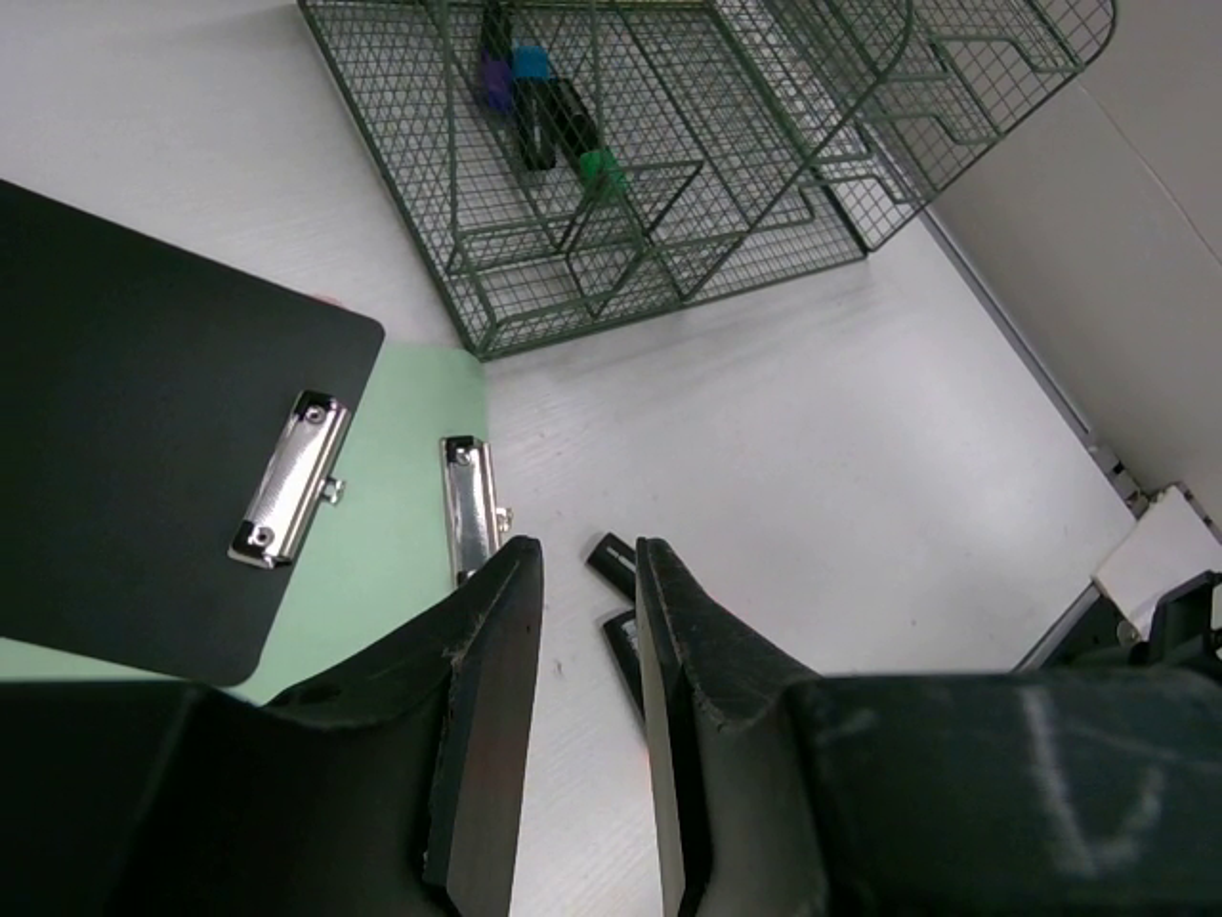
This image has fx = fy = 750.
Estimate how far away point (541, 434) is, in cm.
46.4
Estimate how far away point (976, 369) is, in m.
0.68
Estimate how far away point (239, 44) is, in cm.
48.4
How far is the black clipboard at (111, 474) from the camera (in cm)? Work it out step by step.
Actual size ≈ 21.6 cm
Edge pixels: (48, 644), (194, 254)
Size in the image = √((194 − 48)² + (644 − 254)²) = 416 px
Depth = focal length × actual size / size in the image = 750 × 21.6 / 416 = 38.9 cm
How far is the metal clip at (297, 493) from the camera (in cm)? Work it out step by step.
Actual size ≈ 9.7 cm
Edge pixels: (264, 568), (339, 403)
Size in the image = √((339 − 264)² + (568 − 403)²) = 181 px
Depth = focal length × actual size / size in the image = 750 × 9.7 / 181 = 40.2 cm
